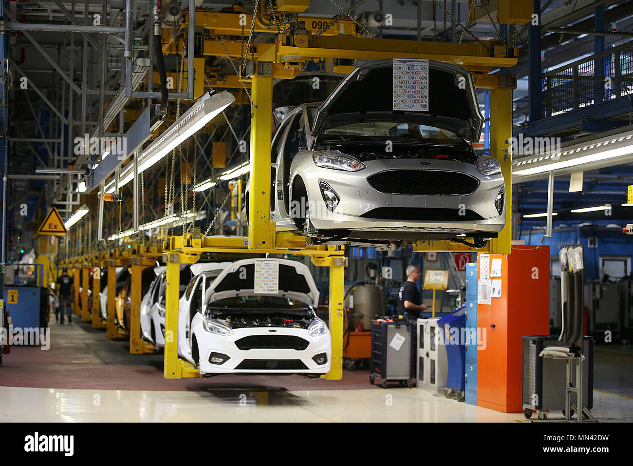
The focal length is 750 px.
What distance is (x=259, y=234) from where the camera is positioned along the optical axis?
23.5 ft

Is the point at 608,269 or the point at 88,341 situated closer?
the point at 88,341

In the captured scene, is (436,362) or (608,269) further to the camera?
(608,269)

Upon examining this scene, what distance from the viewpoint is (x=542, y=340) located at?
8.81 m

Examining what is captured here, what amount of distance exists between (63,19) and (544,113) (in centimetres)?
892

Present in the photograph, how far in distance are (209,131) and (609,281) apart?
12025 millimetres

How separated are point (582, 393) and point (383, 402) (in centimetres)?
265

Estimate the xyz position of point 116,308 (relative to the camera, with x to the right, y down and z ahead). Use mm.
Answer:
(-5199, 1952, 19531)

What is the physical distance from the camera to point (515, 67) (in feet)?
52.6

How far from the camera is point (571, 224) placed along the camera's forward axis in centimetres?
2633

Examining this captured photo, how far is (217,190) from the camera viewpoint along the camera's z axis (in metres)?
17.4

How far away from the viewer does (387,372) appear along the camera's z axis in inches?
434

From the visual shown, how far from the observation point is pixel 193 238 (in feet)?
32.0

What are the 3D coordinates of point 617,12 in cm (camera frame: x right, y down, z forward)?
(521, -382, 1305)

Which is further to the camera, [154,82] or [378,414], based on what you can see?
[154,82]

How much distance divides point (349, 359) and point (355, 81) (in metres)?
7.50

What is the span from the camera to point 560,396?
870 centimetres

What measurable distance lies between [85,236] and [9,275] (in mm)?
12470

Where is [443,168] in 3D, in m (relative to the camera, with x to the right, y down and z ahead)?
(1.05, -0.53, 6.23)

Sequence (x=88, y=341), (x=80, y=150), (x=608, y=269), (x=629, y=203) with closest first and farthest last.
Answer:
(x=629, y=203), (x=80, y=150), (x=88, y=341), (x=608, y=269)

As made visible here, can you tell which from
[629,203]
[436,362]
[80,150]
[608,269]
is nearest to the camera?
[629,203]

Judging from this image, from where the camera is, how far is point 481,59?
692cm

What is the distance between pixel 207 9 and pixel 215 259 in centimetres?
540
